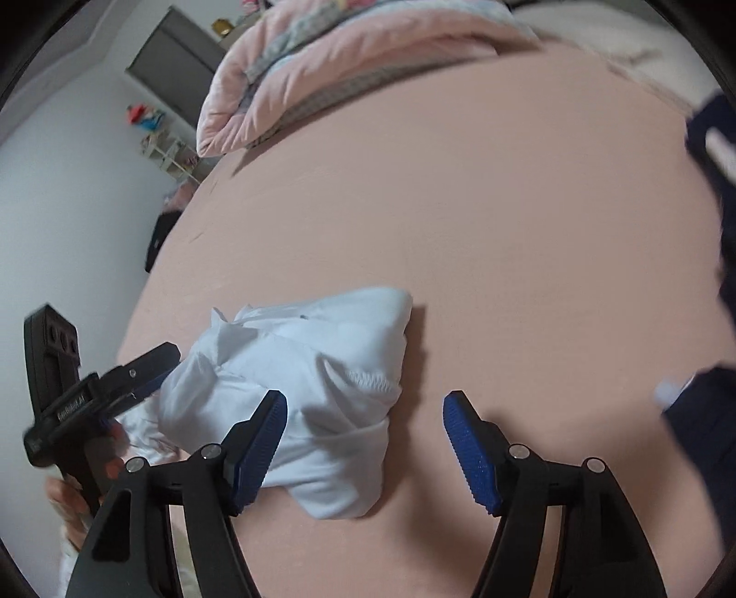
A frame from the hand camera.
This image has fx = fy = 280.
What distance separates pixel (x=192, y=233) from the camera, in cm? 68.9
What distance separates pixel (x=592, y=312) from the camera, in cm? 12.9
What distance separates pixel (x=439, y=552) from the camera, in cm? 11.5
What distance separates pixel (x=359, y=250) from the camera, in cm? 25.7
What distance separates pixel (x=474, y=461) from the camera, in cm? 8.0
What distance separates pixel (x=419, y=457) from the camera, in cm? 15.0
